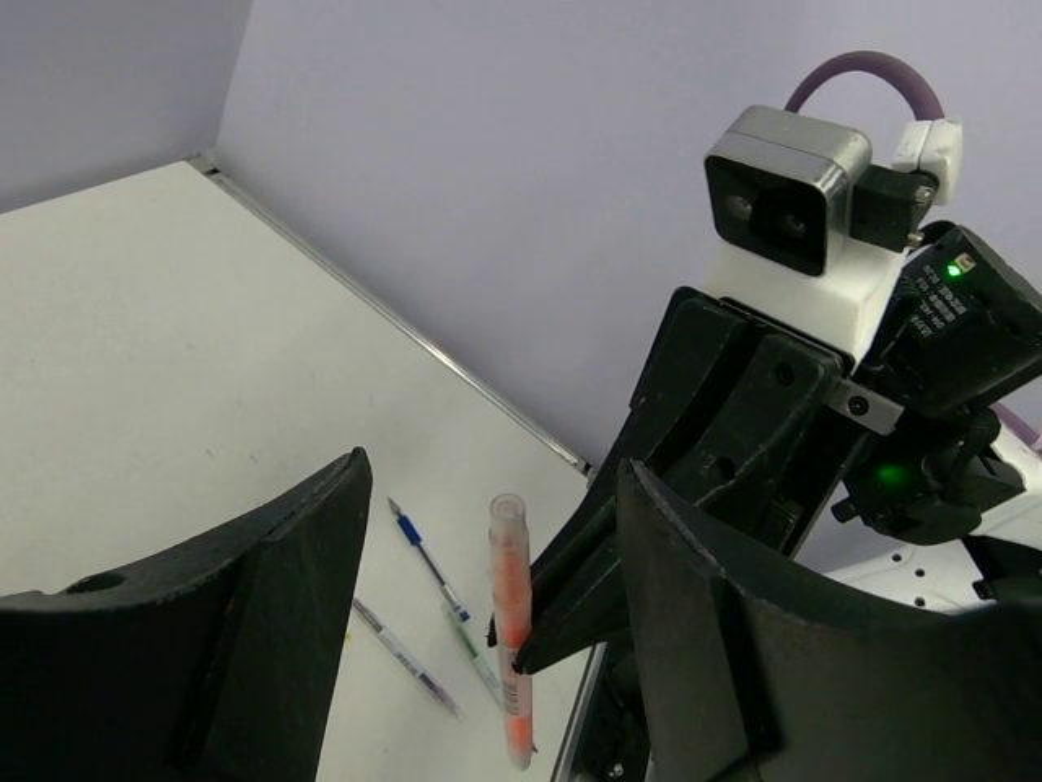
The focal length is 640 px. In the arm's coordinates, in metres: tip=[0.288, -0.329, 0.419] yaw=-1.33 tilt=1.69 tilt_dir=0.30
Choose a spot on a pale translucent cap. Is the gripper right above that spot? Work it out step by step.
Pale translucent cap: at (508, 517)
Going straight down, the gripper lands: below the picture
Error right in the picture: about 0.006 m
Error up in the picture: about -0.010 m, after correcting for the viewing angle (in raw pixels, the point is above the landing spot)
Picture right, in the arm's axes = (cos(yaw), sin(yaw)) = (cos(-1.33), sin(-1.33)) = (0.238, -0.971)
Picture up, in the arm's axes = (-sin(yaw), cos(yaw)) = (0.971, 0.238)
Move = error right * picture right + error up * picture up = 0.006 * (0.238, -0.971) + (-0.010) * (0.971, 0.238) = (-0.008, -0.008) m
Goal = tip + move = (0.288, -0.329) + (-0.008, -0.008) = (0.280, -0.337) m
Length of the move = sqrt((-0.008)^2 + (-0.008)^2) = 0.011 m
Lined up (within 0.02 m)? 0.011 < 0.02, so yes
